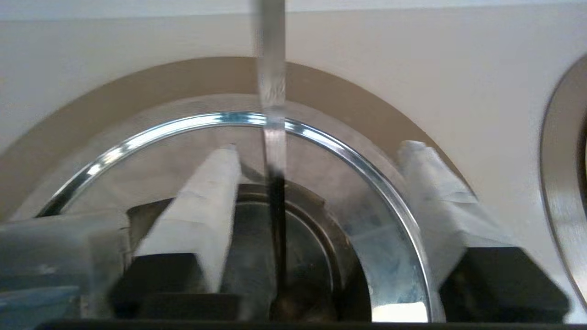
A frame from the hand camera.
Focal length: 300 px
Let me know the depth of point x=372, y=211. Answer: 17.9 cm.
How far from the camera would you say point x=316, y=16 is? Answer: 21.6 cm.
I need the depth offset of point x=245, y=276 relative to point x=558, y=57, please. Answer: -10.9 cm.
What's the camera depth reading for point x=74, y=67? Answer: 18.7 cm.
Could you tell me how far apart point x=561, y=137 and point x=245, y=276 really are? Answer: 23.4 cm.
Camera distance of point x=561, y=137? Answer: 20.7 cm.
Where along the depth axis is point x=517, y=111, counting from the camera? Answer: 21.1 cm.
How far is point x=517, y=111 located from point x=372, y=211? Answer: 13.5 cm.
